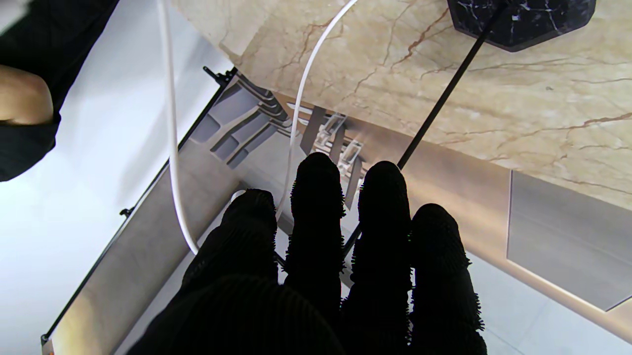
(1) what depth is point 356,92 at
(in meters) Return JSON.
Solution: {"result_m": 0.483}
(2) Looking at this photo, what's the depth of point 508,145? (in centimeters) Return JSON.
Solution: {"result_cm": 34.7}
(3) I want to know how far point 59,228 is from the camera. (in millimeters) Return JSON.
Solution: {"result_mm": 1214}
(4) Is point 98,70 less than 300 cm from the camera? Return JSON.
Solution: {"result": true}
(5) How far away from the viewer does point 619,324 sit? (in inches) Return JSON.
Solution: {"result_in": 12.8}
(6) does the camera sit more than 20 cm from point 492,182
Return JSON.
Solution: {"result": true}
